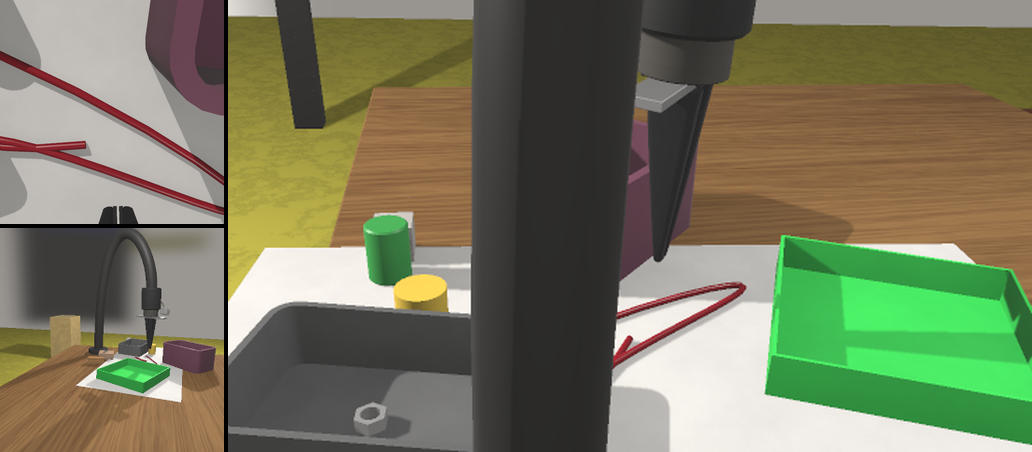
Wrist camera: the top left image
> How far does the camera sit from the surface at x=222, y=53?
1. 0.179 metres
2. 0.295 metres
1
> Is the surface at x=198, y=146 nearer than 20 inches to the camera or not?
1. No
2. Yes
2
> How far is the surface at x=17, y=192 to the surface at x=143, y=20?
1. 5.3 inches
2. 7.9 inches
1
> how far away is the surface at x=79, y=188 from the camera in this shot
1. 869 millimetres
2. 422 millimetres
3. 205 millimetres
3
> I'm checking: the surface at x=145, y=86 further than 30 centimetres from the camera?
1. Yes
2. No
2
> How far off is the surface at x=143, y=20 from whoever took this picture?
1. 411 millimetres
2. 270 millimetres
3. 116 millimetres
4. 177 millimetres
4
